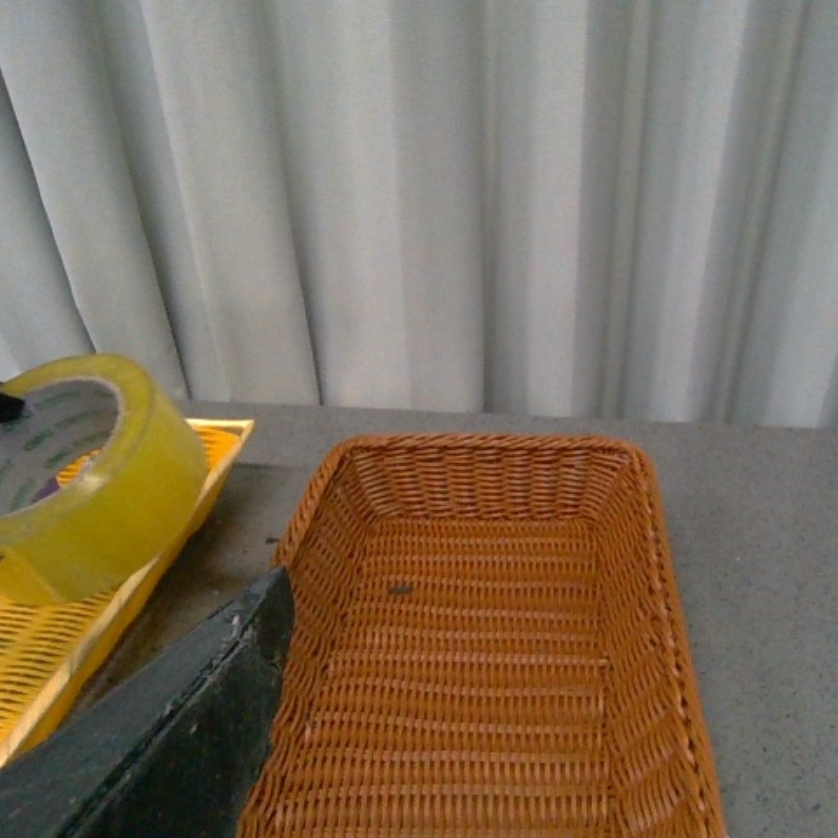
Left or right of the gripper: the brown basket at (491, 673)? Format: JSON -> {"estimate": "left"}
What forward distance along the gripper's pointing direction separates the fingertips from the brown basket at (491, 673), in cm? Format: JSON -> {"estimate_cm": 20.8}
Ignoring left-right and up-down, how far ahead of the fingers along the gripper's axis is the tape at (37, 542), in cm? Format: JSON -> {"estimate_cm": 15.5}
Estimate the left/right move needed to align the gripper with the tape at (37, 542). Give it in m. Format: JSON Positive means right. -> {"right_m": -0.211}
